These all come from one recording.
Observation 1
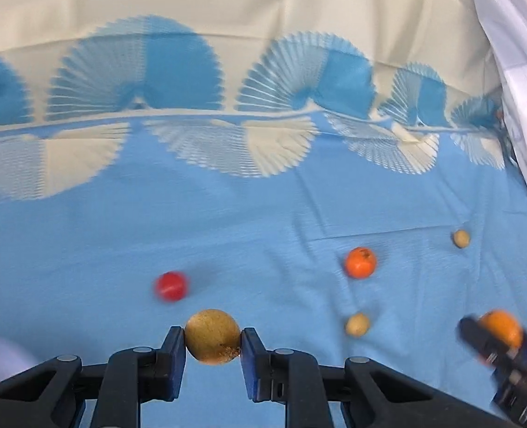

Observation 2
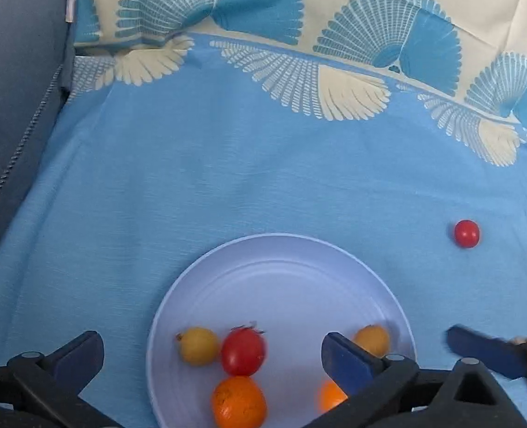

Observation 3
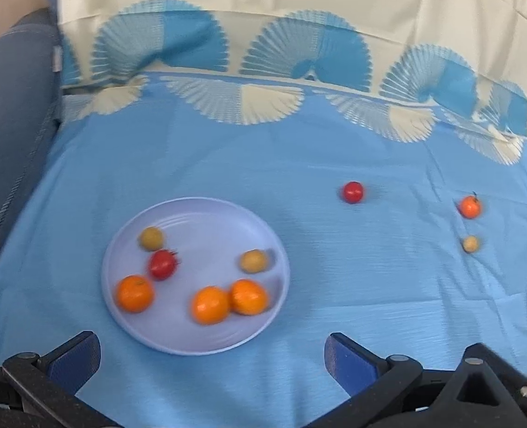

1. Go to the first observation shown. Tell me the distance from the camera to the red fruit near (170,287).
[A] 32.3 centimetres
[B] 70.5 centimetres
A
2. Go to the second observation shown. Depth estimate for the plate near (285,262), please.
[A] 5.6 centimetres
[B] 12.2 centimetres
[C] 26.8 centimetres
C
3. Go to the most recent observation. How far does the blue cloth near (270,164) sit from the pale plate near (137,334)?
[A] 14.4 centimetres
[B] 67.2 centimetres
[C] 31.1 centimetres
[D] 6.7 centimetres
C
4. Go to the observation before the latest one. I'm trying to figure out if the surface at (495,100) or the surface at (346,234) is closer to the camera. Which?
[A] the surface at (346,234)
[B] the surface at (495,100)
A
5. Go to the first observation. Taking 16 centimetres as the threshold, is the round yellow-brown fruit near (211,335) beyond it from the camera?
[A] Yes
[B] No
B
